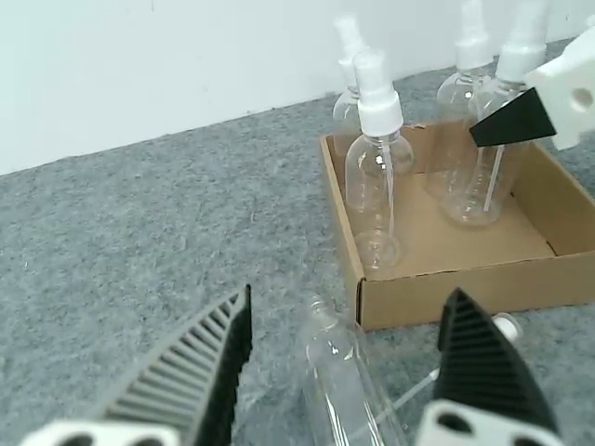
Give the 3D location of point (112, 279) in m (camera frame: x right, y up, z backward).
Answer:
(-0.168, -0.048, -0.381)

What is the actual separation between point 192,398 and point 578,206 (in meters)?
0.317

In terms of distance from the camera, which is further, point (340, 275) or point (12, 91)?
point (12, 91)

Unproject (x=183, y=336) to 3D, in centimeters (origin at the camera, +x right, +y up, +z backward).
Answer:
(-2.7, -2.6, -10.0)

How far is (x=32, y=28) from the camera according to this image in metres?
0.463

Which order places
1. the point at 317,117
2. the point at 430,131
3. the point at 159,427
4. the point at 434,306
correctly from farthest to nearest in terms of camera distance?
the point at 317,117, the point at 430,131, the point at 434,306, the point at 159,427

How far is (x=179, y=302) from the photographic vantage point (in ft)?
1.147

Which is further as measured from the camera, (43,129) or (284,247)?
(43,129)

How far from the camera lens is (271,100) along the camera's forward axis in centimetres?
58.6

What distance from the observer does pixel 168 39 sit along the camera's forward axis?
508 millimetres

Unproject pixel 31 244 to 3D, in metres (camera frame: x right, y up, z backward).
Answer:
(-0.272, -0.019, -0.431)

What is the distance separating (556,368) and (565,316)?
42mm

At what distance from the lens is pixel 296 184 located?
1.464 feet

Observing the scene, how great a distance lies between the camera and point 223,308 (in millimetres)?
112

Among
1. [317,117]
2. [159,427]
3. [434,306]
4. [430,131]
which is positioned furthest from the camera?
[317,117]

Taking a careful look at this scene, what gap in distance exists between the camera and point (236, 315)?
10.9cm

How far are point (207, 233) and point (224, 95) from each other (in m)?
0.244

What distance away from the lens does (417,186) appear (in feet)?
1.366

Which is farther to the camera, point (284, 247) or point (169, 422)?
point (284, 247)

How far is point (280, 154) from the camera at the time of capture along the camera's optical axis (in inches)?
19.36

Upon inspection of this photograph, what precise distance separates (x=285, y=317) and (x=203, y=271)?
95 mm

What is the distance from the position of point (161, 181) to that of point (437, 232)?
0.307 metres

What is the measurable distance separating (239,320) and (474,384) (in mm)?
57
